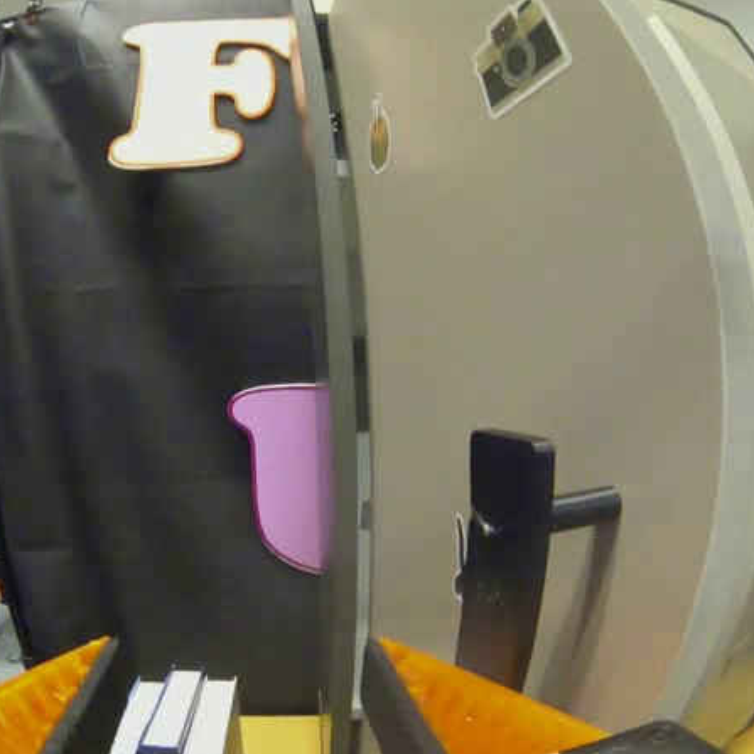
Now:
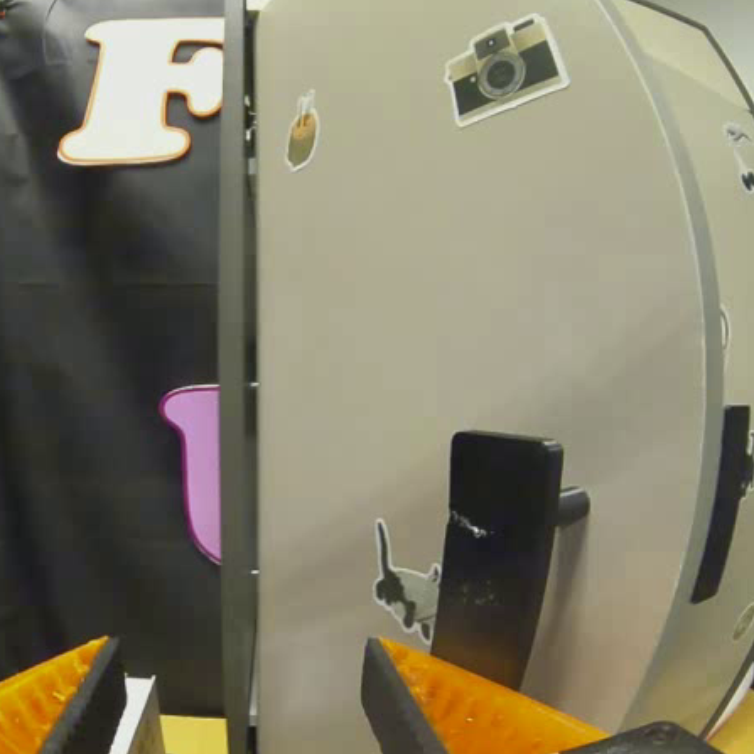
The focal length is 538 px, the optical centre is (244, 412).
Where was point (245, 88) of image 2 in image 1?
[328, 94]
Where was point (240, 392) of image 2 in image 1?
[351, 388]
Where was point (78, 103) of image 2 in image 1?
[124, 107]
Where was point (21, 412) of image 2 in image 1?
[85, 419]
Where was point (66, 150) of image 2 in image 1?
[117, 155]
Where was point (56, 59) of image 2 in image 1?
[95, 64]
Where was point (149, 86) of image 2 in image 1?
[194, 89]
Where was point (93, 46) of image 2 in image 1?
[132, 49]
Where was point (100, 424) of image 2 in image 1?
[167, 428]
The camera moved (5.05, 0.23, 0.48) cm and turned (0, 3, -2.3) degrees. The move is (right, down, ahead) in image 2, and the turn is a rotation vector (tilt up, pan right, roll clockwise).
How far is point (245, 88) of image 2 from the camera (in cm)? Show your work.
Match in image 1: (328, 94)
Lens distortion: too large to triangulate
Depth: about 31.0 cm
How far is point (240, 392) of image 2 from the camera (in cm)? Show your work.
Match in image 1: (351, 388)
Lens distortion: small
Corrected for the turn = (351, 388) rotated by (0, -3, 2.3) degrees = (323, 392)
Disparity in x = 323 - 240 = 83 px
Pixels from centre = 323 - 244 = 79 px
Depth = (focal length * move right - pixels from centre * move ahead) / disparity = (538 * 5.05 - 79 * 0.48) / 83 = (2716.9 - 37.92) / 83 = 2678.98 / 83 = 32.3 cm
